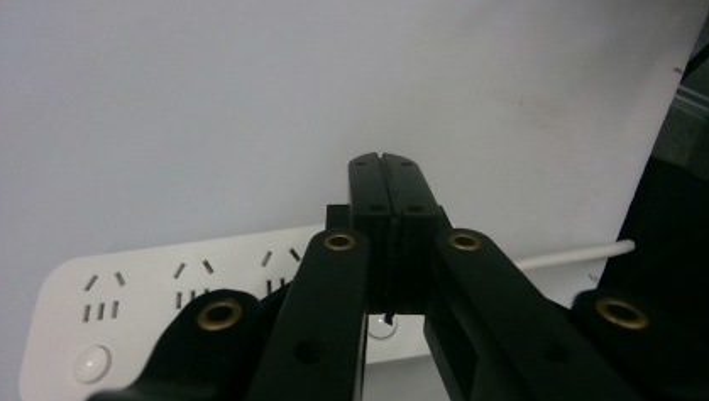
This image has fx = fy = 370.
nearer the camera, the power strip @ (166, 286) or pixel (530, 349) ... pixel (530, 349)
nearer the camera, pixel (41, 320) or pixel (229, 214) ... pixel (41, 320)
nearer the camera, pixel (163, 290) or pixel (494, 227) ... pixel (163, 290)
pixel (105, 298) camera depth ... 0.172 m
